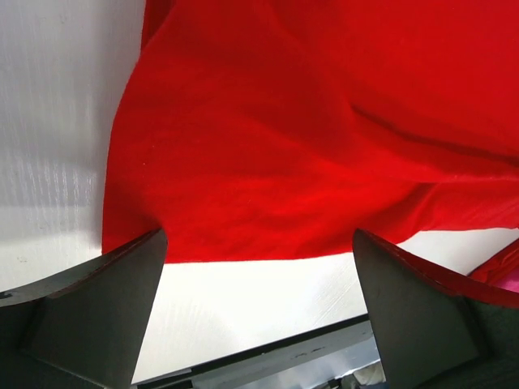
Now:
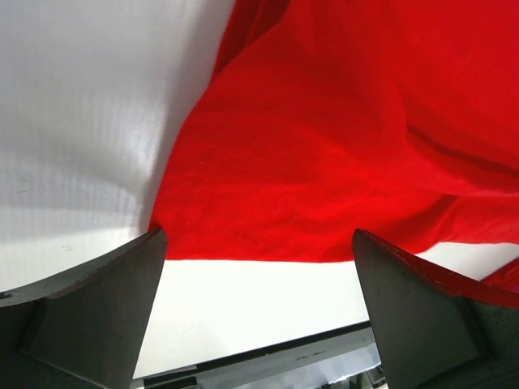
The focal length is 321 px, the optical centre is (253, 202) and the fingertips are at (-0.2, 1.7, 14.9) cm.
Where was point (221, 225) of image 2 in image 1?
[180, 225]
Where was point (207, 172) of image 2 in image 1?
[152, 174]
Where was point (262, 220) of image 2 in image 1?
[223, 219]
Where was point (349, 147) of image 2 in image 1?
[302, 139]
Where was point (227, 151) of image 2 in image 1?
[168, 148]
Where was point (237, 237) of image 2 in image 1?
[200, 238]
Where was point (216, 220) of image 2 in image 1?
[173, 221]
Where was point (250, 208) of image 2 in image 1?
[208, 207]
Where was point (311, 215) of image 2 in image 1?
[277, 211]
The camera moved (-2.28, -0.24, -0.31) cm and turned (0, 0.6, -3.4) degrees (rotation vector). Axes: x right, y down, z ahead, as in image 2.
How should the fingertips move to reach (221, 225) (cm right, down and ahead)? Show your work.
In image 1: (180, 225)
Lens distortion: small
Corrected for the turn = (180, 225) rotated by (0, -0.6, 3.4) degrees = (175, 221)
Parallax in x = 175 - 221 = -46 px
Pixels from centre = 175 - 253 = -78 px
Depth = (focal length * move right - pixels from centre * move ahead) / parallax = (321 * (-2.28) - (-78) * (-0.31)) / (-46) = (-731.88 - 24.18) / (-46) = -756.06 / (-46) = 16.4 cm
Right of the camera = (x - centre x) * depth / focal length = (221 - 253) * 16.4 / 321 = -1.6 cm
Down from the camera = (y - centre y) * depth / focal length = (225 - 202) * 16.4 / 321 = 1.2 cm
From the fingertips = (right, down, depth) - fingertips = (-1.6, 1.2, 16.4) - (-0.2, 1.7, 14.9) = (-1.4, -0.5, 1.5) cm
Would closing now pinch that exact spot? maybe
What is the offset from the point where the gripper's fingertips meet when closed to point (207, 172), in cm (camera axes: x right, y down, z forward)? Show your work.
In image 1: (152, 174)
Lens distortion: small
Corrected for the turn = (152, 174) rotated by (0, -0.6, 3.4) degrees = (150, 168)
Parallax in x = 150 - 207 = -57 px
Pixels from centre = 150 - 253 = -103 px
Depth = (focal length * move right - pixels from centre * move ahead) / parallax = (321 * (-2.28) - (-103) * (-0.31)) / (-57) = (-731.88 - 31.93) / (-57) = -763.81 / (-57) = 13.4 cm
Right of the camera = (x - centre x) * depth / focal length = (207 - 253) * 13.4 / 321 = -1.9 cm
Down from the camera = (y - centre y) * depth / focal length = (172 - 202) * 13.4 / 321 = -1.3 cm
From the fingertips = (right, down, depth) - fingertips = (-1.9, -1.3, 13.4) - (-0.2, 1.7, 14.9) = (-1.7, -3.0, -1.5) cm
Would closing now pinch that exact spot? no
